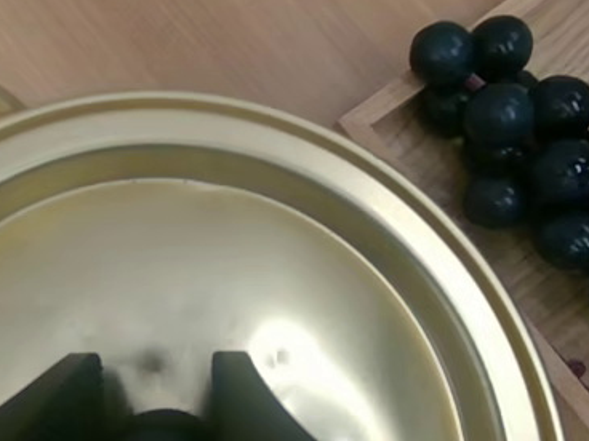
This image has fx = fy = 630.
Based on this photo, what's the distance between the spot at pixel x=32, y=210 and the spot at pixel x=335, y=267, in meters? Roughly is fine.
0.07 meters
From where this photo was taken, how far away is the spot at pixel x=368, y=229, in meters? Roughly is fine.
0.15 meters
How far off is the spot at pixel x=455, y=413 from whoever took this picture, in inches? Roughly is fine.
6 inches
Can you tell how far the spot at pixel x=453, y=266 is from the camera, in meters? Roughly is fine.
0.15 meters
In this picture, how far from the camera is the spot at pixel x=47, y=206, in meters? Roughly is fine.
0.14 meters
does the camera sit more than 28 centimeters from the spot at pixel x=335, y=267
nope
